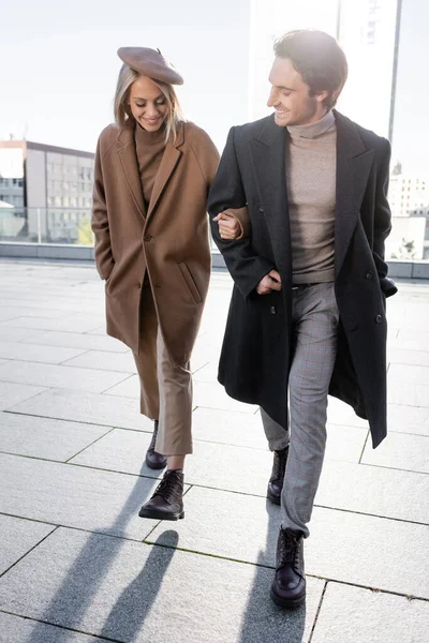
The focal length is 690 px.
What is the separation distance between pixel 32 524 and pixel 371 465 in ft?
5.66

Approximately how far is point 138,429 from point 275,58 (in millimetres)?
2357

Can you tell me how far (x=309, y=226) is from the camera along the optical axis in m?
2.49

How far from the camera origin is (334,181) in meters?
2.45

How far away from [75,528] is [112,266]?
1177mm

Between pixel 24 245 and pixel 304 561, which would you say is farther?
pixel 24 245

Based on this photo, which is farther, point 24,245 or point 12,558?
point 24,245

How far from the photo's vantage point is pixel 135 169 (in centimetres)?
297

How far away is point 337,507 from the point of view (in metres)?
3.08

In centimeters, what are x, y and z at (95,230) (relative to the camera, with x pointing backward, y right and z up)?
(-318, -55, 42)

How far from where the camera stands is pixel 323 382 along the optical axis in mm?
2504

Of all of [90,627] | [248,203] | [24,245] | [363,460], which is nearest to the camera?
[90,627]

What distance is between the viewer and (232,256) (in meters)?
2.60

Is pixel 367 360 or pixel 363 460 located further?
pixel 363 460

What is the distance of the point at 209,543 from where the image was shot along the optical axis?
108 inches

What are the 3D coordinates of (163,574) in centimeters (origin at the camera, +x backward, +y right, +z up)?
(-250, -18, -92)

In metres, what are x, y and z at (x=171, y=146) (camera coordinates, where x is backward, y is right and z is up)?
(-2.91, -0.18, 0.74)

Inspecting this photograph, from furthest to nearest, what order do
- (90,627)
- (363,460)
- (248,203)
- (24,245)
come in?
(24,245), (363,460), (248,203), (90,627)

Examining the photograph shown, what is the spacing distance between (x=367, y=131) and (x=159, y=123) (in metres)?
0.85

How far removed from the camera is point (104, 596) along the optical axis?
236cm

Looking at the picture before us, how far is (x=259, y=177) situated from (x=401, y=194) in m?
15.7

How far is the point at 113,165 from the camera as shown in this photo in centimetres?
301

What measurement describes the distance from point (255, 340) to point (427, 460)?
1.54 m
